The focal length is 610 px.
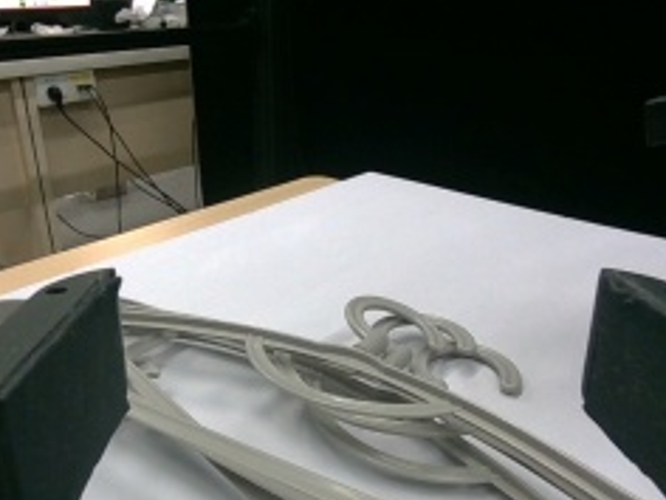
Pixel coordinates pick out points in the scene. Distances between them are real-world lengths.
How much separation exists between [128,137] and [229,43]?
1.699ft

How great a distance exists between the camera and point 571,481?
258 mm

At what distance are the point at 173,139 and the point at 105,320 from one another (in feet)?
6.412

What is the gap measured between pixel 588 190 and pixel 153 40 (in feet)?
3.664

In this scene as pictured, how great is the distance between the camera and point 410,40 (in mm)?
1263

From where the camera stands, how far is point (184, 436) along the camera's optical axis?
11.04 inches

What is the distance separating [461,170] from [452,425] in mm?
1008

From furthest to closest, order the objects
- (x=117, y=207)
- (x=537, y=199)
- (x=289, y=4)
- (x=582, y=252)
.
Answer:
(x=117, y=207) → (x=289, y=4) → (x=537, y=199) → (x=582, y=252)

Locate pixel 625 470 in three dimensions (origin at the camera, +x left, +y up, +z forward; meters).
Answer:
(-0.142, -0.108, 0.302)

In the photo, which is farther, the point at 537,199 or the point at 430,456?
the point at 537,199

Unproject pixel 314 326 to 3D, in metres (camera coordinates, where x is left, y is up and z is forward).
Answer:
(0.013, -0.053, 0.426)

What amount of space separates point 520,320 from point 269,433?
205 mm

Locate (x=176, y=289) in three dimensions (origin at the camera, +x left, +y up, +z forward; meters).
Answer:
(0.123, -0.031, 0.475)

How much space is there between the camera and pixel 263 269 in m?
0.510

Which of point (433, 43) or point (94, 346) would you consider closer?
point (94, 346)

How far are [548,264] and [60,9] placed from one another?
7.220 ft

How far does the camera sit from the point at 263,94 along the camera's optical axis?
1.532m

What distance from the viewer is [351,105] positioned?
1.426 metres

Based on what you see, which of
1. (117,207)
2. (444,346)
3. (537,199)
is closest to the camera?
(444,346)

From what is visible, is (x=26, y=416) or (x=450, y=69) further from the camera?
(x=450, y=69)

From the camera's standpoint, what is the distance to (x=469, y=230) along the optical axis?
0.599 metres

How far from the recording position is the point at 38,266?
1.823 feet

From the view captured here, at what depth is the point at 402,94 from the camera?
4.306ft
